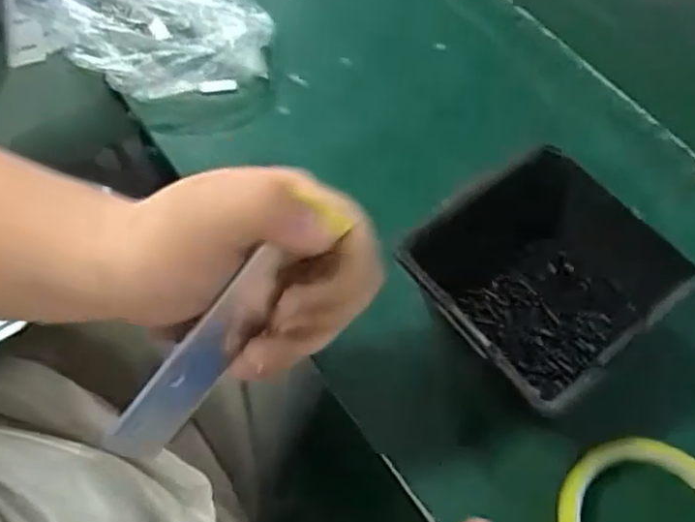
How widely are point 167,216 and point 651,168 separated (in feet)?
1.098

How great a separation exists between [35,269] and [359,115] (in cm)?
26.6

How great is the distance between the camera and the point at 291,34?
50.9cm

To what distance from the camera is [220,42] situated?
484 mm

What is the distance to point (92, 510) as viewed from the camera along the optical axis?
355 millimetres

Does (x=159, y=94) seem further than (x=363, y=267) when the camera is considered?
Yes

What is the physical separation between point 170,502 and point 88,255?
226mm

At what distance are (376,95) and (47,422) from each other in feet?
1.049

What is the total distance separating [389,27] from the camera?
1.674 feet

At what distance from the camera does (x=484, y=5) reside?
0.519m

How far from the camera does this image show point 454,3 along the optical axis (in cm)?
51.8

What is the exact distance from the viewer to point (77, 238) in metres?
0.272

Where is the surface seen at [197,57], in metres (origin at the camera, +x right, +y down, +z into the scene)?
(-0.103, -0.142, 0.483)

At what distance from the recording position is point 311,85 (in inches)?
19.23

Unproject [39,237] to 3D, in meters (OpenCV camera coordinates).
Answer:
(-0.124, -0.009, 0.280)

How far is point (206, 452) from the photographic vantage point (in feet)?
1.612

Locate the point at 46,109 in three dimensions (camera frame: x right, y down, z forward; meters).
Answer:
(-0.215, -0.108, 0.502)

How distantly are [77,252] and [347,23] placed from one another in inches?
12.57

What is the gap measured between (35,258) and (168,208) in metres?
0.073
